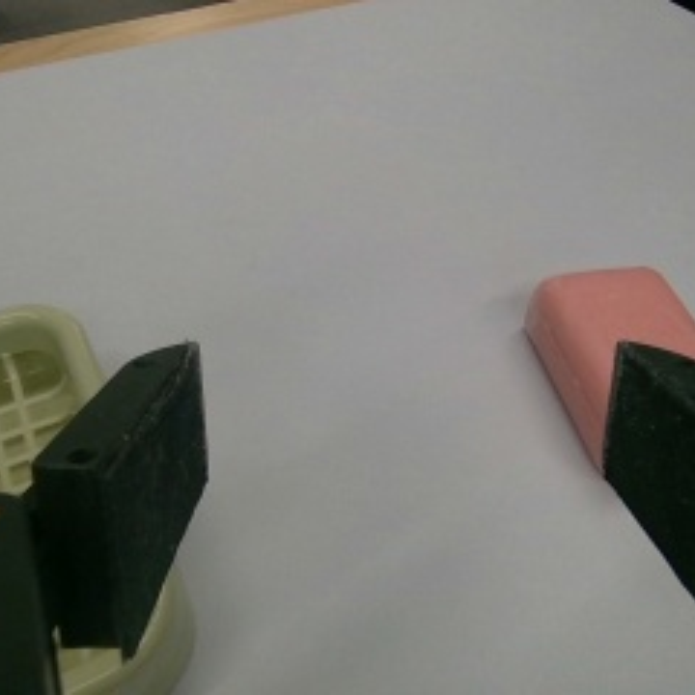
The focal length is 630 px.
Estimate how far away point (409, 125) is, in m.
0.338
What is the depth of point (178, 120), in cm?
32.6
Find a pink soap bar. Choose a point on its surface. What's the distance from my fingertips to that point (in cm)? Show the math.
Where the fingertips would meet: at (395, 389), depth ≈ 11.4 cm
Pink soap bar: at (600, 308), depth ≈ 22.6 cm
Ahead = object depth - fingertip depth = 22.6 - 11.4 = 11.2 cm
Right of the fingertips ≈ 8.3 cm
Down from the fingertips ≈ -2.2 cm
Straight-line distance = sqrt(ahead^2 + right^2 + down^2) = sqrt(11.2^2 + 8.3^2 + (-2.2)^2) = 14.1 cm
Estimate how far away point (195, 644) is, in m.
0.171
